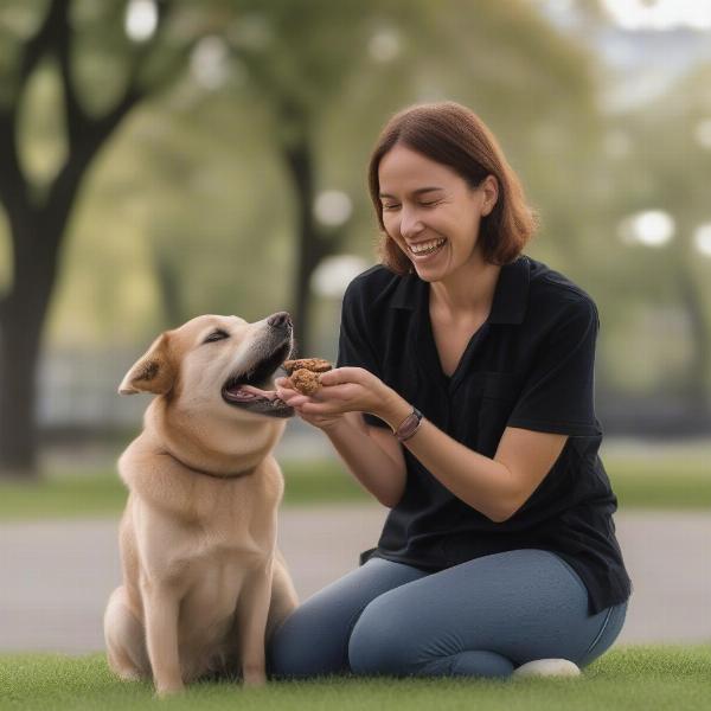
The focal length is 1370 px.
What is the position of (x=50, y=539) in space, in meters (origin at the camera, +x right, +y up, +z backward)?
(-2.32, -1.40, -10.40)

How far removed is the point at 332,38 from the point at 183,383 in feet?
43.3

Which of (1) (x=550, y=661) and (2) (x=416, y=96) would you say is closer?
(1) (x=550, y=661)

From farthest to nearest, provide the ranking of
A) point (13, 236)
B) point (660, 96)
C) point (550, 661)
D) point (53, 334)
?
point (53, 334) > point (660, 96) > point (13, 236) > point (550, 661)

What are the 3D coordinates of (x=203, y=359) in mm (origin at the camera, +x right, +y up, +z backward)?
(-478, -13, -4297)

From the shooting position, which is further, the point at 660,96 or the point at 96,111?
the point at 660,96

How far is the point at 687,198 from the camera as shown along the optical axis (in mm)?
28797

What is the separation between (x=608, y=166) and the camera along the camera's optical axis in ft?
87.4

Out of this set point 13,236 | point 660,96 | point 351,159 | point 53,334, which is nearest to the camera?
point 13,236

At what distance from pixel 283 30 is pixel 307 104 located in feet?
3.42

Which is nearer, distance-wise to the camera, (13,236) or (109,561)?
(109,561)

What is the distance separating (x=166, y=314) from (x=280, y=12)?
14.5m

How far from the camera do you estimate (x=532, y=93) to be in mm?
18469

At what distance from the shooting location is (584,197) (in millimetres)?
25203

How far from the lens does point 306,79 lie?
56.1ft

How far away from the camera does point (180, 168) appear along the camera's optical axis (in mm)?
22250

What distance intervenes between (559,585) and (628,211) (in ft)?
78.7

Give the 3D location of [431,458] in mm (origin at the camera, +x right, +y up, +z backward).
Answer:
(224, -301, -4016)

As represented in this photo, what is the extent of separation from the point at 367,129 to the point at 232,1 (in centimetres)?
303

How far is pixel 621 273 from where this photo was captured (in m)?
30.0

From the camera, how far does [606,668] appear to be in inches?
186

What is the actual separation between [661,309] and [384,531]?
100ft

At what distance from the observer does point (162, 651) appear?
4.12 meters
